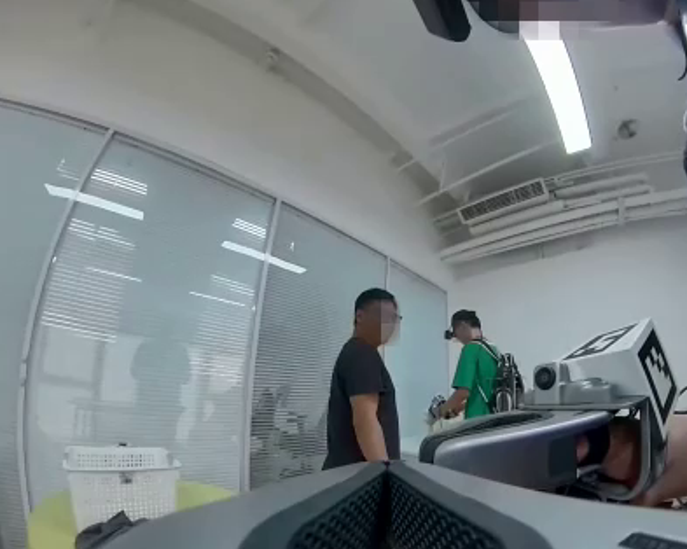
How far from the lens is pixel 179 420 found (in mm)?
1060

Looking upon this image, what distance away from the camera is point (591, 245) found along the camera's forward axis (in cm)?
206.9

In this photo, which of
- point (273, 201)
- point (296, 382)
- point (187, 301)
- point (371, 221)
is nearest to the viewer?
point (187, 301)

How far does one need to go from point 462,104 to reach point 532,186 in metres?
0.98

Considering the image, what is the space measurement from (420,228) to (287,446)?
245.9 cm

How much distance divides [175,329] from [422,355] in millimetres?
1967

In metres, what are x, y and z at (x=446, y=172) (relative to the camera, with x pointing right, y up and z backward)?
(1.035, 1.105, -2.627)

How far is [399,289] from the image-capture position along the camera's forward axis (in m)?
2.33

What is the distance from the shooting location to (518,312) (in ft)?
7.77

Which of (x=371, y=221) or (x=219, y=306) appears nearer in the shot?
(x=219, y=306)

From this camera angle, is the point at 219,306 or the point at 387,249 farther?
the point at 387,249

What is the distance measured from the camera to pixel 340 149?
236.5 cm

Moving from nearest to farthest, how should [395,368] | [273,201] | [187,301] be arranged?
[187,301]
[273,201]
[395,368]

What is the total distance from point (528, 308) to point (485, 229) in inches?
37.18

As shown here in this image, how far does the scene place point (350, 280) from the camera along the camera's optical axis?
1995mm

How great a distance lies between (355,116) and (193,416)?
267.1 cm

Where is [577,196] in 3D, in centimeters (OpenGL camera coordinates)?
(217.4, 87.5, -197.3)

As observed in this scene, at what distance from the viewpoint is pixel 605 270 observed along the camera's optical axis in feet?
6.18

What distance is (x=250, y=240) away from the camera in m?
1.60

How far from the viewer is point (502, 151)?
2.27m

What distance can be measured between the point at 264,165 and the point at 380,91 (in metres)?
1.14

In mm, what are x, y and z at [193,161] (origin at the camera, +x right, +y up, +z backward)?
(-887, 687, -1497)

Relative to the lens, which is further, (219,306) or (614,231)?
(614,231)
